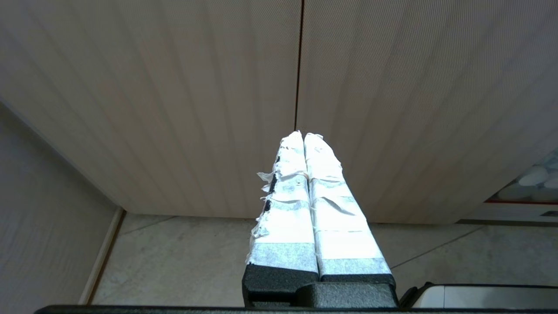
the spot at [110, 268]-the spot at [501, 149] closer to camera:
The spot at [501, 149].
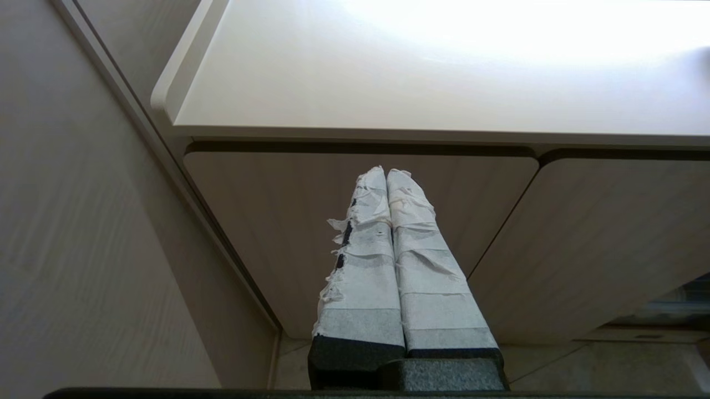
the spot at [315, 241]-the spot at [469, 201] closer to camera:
The spot at [469, 201].
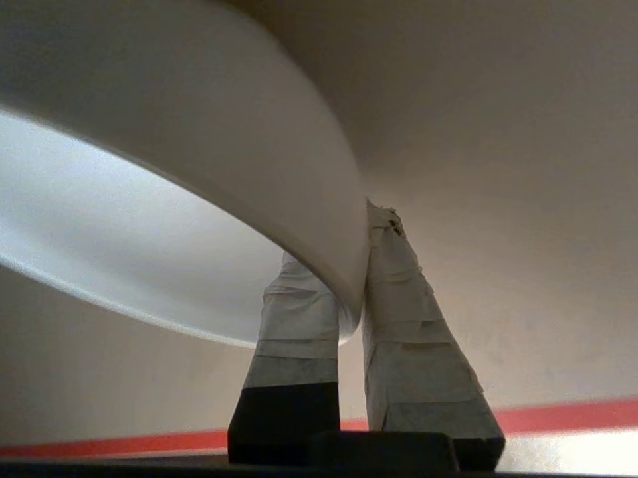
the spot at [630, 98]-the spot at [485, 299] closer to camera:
The spot at [630, 98].
